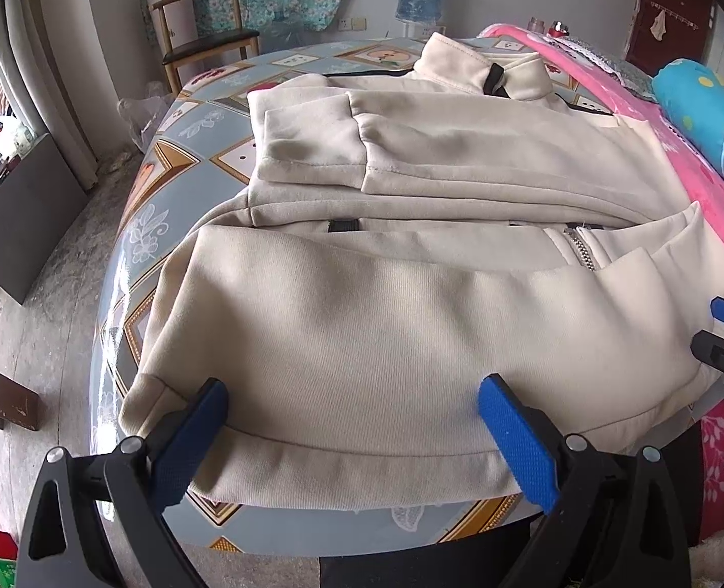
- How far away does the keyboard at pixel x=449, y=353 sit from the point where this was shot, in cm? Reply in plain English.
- I can't spot any keyboard.
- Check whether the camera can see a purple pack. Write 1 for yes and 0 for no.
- 0
- Which of the two, pixel x=132, y=199 or the patterned table at pixel x=158, y=215, is further from the camera? Reply in plain English.
- That's pixel x=132, y=199.
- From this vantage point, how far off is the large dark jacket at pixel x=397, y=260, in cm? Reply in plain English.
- I can't find the large dark jacket in this picture.
- Would you say the cream jacket at pixel x=402, y=317 lies more than 7.4 cm from where the camera is? Write 1 for yes and 0 for no.
- 1
